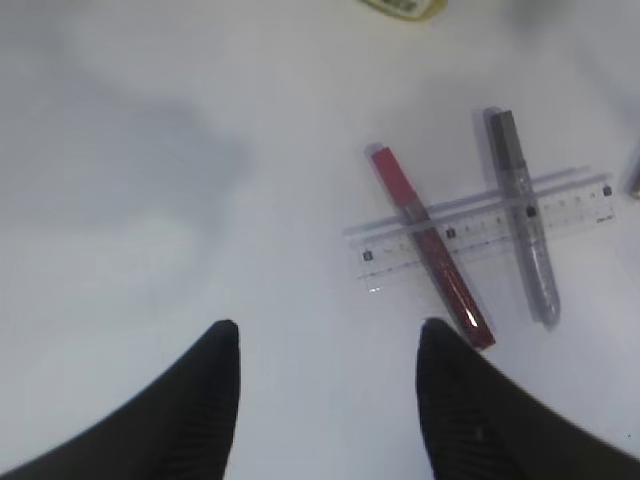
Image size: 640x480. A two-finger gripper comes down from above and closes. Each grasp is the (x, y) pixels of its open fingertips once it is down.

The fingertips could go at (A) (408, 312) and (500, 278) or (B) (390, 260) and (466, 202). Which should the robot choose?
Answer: A

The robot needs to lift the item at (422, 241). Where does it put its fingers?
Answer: [[399, 290], [482, 251]]

